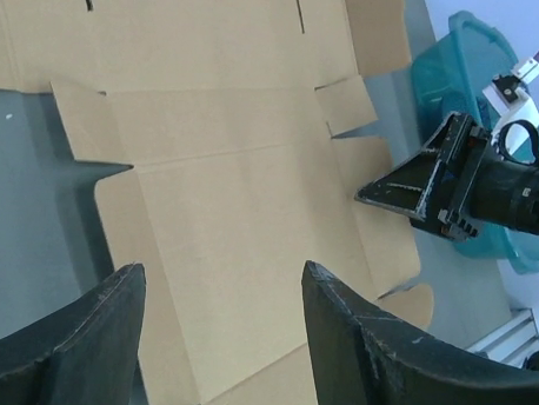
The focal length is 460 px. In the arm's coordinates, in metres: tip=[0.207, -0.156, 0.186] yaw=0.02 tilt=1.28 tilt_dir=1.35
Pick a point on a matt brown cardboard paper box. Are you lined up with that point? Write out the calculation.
Matt brown cardboard paper box: pixel (225, 44)
Spot straight below the gripper: (46, 318)
Offset right in the image ≈ 0.132 m
Offset up in the image ≈ 0.262 m
Image right, in the arm's axes = (cos(yaw), sin(yaw)) = (cos(0.02), sin(0.02)) = (1.000, 0.020)
Image up, in the arm's axes = (-sin(yaw), cos(yaw)) = (-0.020, 1.000)
Move = offset right × image right + offset up × image up = 0.132 × (1.000, 0.020) + 0.262 × (-0.020, 1.000) = (0.127, 0.265) m
Target = tip + move = (0.207, -0.156) + (0.127, 0.265) = (0.334, 0.109) m
Distance to move = √(0.127² + 0.265²) = 0.294 m
Lined up (within 0.02 m)? 0.294 ≥ 0.02, so no
